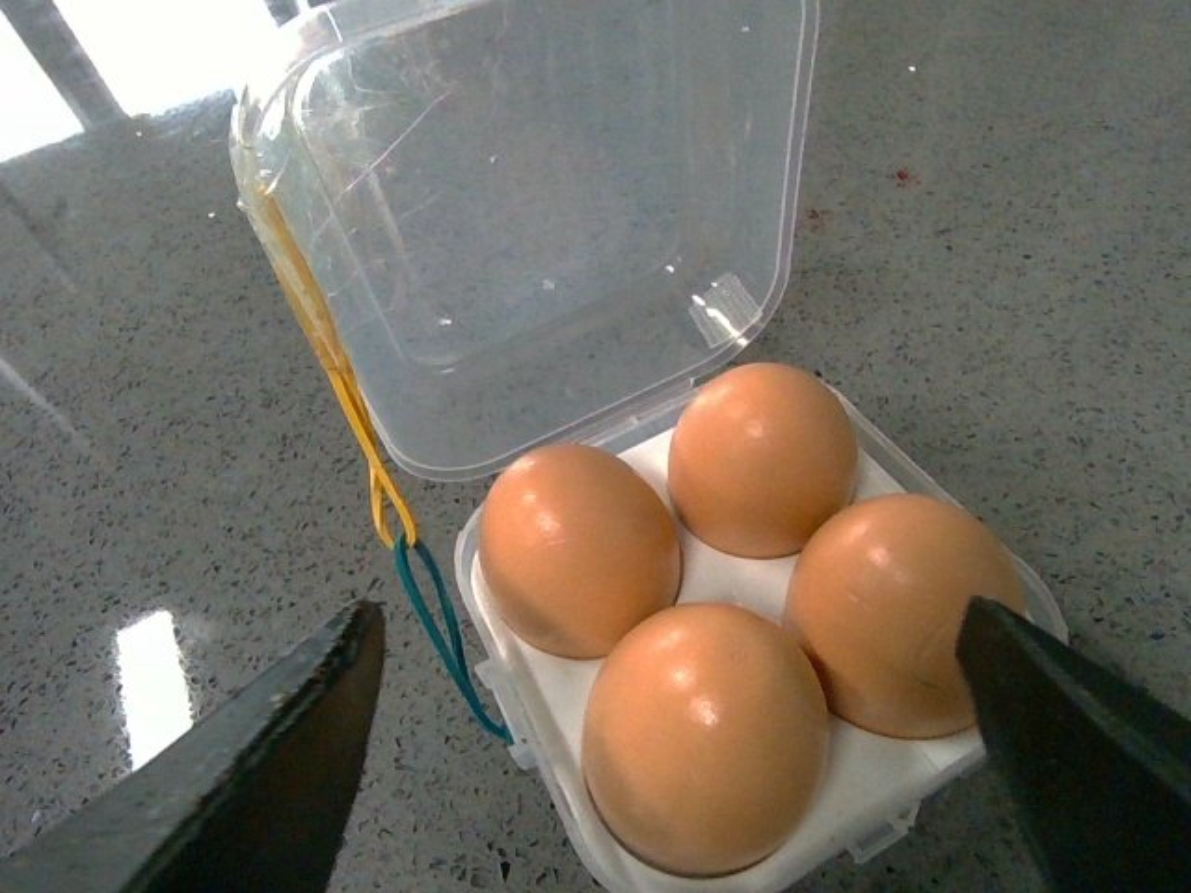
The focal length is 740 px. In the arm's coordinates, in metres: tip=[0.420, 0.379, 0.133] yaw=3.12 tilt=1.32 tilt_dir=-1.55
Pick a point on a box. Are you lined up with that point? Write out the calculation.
Box: at (845, 817)
Where the gripper would land if it went straight down: (664, 678)
Gap right in the image ≈ 0.026 m
Gap up in the image ≈ -0.010 m
Image right, in the arm's axes = (cos(yaw), sin(yaw)) = (cos(3.12), sin(3.12)) = (-1.000, 0.022)
Image up, in the arm's axes = (-sin(yaw), cos(yaw)) = (-0.022, -1.000)
Move = gap right × image right + gap up × image up = 0.026 × (-1.000, 0.022) + (-0.010) × (-0.022, -1.000) = (-0.026, 0.011) m
New position = tip + move = (0.420, 0.379) + (-0.026, 0.011) = (0.394, 0.390) m
Distance to move = √((-0.026)² + 0.011²) = 0.028 m
Lined up (within 0.02 m)? 0.028 ≥ 0.02, so no
